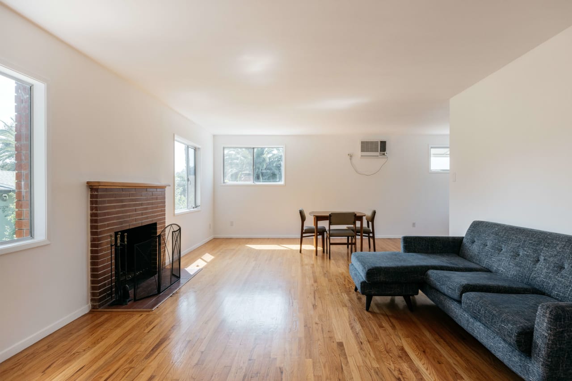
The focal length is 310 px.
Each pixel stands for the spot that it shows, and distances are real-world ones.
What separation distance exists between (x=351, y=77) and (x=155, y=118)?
2.76 meters

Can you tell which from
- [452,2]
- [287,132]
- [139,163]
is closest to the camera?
[452,2]

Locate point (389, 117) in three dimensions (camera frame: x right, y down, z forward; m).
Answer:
(1.84, -1.31, 5.48)

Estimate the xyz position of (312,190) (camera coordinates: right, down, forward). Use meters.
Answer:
(0.62, 0.01, 7.30)

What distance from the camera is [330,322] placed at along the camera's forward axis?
2.72 m

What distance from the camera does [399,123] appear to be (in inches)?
238

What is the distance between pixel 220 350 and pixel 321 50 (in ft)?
8.54

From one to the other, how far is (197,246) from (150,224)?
2137 mm

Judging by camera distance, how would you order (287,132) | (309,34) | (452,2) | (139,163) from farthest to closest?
(287,132), (139,163), (309,34), (452,2)

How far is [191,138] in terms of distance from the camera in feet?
19.3

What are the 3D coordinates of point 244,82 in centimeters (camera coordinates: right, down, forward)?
(-49, -127, 362)

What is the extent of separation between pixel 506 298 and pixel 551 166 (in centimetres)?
131

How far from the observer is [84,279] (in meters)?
2.90

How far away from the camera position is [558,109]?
8.18 ft

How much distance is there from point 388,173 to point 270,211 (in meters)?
2.92

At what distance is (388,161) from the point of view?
7242mm

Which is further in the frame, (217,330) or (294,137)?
(294,137)

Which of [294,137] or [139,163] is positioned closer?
[139,163]

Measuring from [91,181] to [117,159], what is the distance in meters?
0.56

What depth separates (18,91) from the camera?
232 centimetres

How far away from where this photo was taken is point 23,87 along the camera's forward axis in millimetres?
2365

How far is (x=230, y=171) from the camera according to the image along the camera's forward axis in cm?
745

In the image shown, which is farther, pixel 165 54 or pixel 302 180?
pixel 302 180
